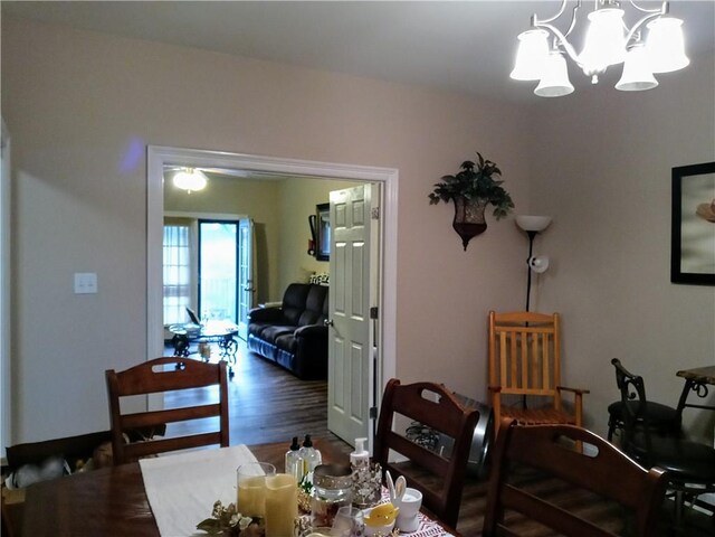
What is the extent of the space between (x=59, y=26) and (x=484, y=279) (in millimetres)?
3061

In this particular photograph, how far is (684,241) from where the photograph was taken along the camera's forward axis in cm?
297

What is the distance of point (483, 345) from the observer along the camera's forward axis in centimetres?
384

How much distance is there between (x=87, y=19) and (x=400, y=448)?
249 centimetres

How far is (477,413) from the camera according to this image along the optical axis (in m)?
1.51

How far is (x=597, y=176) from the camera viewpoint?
11.5ft

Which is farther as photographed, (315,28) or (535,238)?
(535,238)

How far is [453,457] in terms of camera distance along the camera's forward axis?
1476mm

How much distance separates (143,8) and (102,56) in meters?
0.44

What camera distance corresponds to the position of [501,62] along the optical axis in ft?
9.90

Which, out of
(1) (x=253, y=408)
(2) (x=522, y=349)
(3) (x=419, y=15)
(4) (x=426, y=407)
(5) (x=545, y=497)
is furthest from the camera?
(1) (x=253, y=408)

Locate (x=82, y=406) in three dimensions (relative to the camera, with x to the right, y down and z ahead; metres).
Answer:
(-1.45, 0.73, 2.67)

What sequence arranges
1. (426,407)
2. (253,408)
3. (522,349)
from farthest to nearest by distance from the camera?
1. (253,408)
2. (522,349)
3. (426,407)

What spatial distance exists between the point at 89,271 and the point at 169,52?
4.17 ft

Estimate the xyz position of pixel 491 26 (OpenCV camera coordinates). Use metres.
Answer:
(0.67, -1.21, 2.54)

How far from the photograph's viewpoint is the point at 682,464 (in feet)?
7.68

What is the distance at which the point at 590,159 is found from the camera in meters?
3.55

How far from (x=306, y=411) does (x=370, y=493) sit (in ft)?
11.7

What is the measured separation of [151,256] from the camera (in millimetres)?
2789

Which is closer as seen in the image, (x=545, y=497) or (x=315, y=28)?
(x=315, y=28)

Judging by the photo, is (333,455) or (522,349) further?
(522,349)

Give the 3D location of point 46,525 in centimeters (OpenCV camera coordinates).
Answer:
(-80, 66, 131)

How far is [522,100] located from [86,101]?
2.90 m
